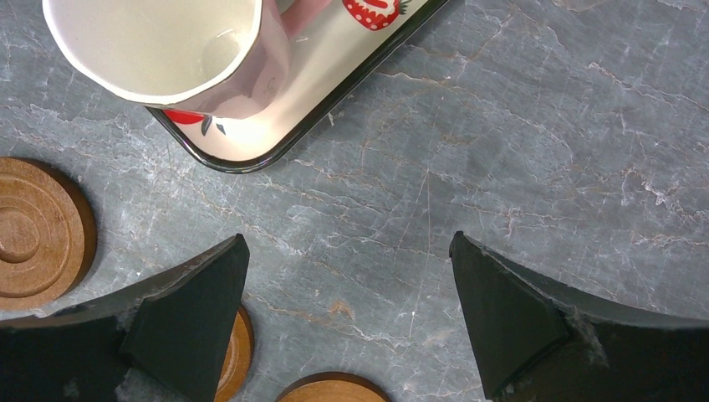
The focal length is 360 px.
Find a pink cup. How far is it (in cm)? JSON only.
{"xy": [186, 54], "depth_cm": 22.4}
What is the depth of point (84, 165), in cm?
25.8
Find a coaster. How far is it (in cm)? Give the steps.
Pixel: (48, 225)
Edge pixels: (48, 167), (48, 301)
Size in pixels = 301 - 167 = 134 px
Physical size ~ 9.6 cm
Distance = focal length * physical size / size in pixels = 360 * 9.6 / 134 = 25.8 cm
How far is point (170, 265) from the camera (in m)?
0.266
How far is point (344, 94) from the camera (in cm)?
23.8
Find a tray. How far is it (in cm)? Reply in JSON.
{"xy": [235, 146], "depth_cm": 25.0}
